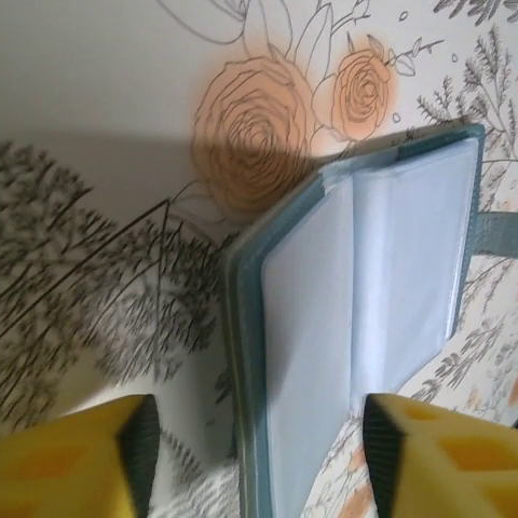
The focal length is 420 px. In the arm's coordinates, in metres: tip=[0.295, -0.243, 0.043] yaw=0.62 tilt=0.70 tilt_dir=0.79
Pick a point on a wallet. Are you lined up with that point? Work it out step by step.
Wallet: at (341, 285)
Going straight down, the gripper lands at: (192, 359)
Offset right in the image ≈ 0.048 m
Offset up in the image ≈ 0.011 m
Image right, in the arm's axes = (cos(yaw), sin(yaw)) = (cos(0.62), sin(0.62)) = (0.814, 0.581)
Image up, in the arm's axes = (-sin(yaw), cos(yaw)) = (-0.581, 0.814)
Move = offset right · image right + offset up · image up = 0.048 · (0.814, 0.581) + 0.011 · (-0.581, 0.814) = (0.033, 0.037) m
New position = tip + move = (0.295, -0.243) + (0.033, 0.037) = (0.328, -0.206) m
Length of the move = √(0.033² + 0.037²) = 0.050 m
Lined up (within 0.02 m)? 0.050 ≥ 0.02, so no
